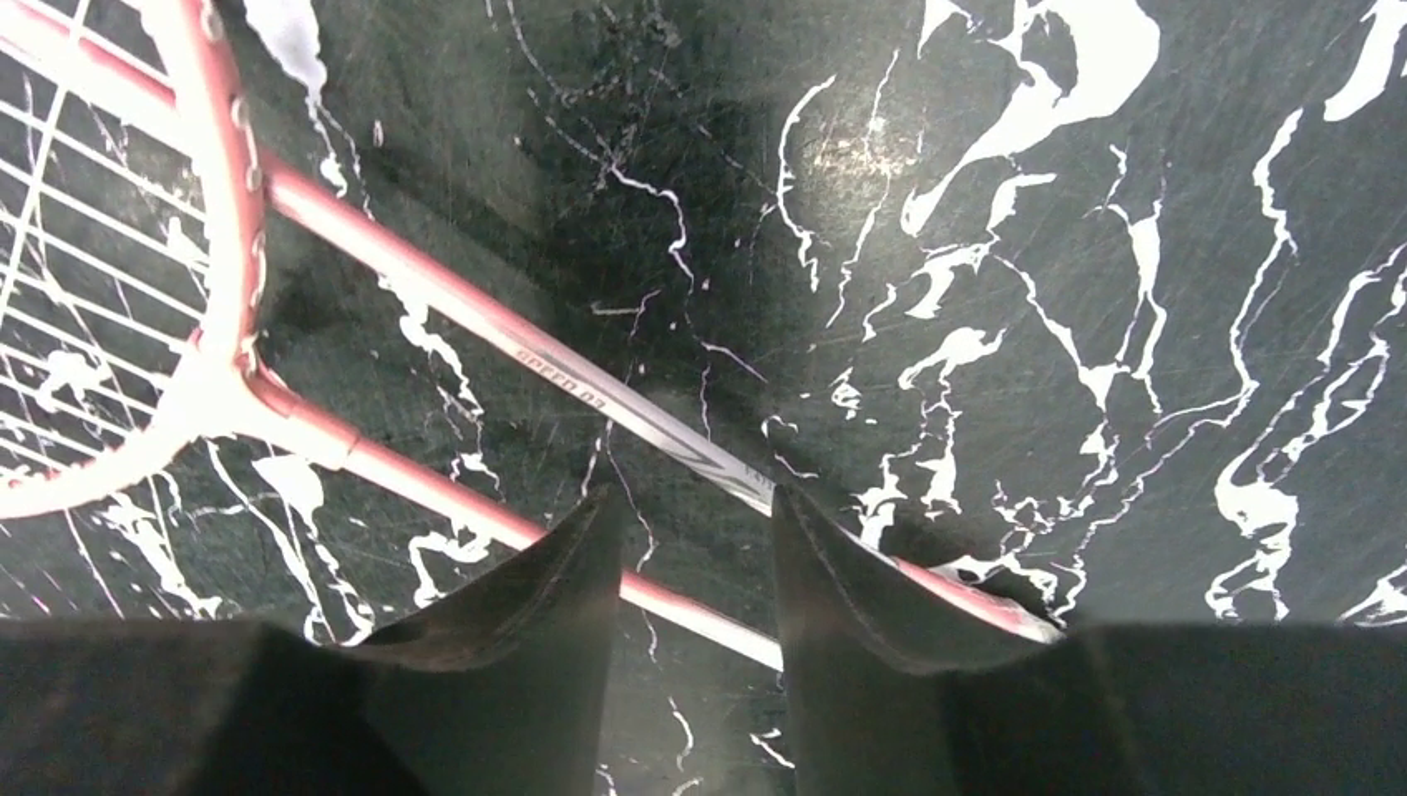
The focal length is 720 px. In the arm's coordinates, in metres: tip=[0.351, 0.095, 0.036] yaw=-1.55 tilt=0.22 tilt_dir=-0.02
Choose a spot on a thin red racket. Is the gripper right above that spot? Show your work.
Thin red racket: pixel (105, 75)
Where the gripper would land: (696, 435)
Offset right in the picture ~ -0.093 m
Offset up in the picture ~ 0.079 m
Picture right, in the arm's axes = (cos(yaw), sin(yaw)) = (cos(-1.55), sin(-1.55)) = (0.021, -1.000)
Picture up, in the arm's axes = (-sin(yaw), cos(yaw)) = (1.000, 0.021)
Move = offset right * picture right + offset up * picture up = -0.093 * (0.021, -1.000) + 0.079 * (1.000, 0.021) = (0.077, 0.095) m
Target = tip + move = (0.351, 0.095) + (0.077, 0.095) = (0.428, 0.190) m
Distance to move = sqrt(0.077**2 + 0.095**2) = 0.122 m
Lined up (within 0.02 m)? 0.122 >= 0.02, so no
